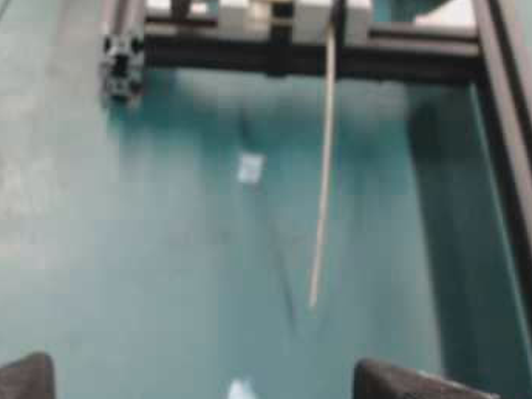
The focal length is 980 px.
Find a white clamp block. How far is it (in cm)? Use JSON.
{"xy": [305, 3], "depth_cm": 42.0}
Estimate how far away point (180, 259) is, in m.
0.39
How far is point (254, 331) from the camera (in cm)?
36.9
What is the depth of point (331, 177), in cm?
42.5
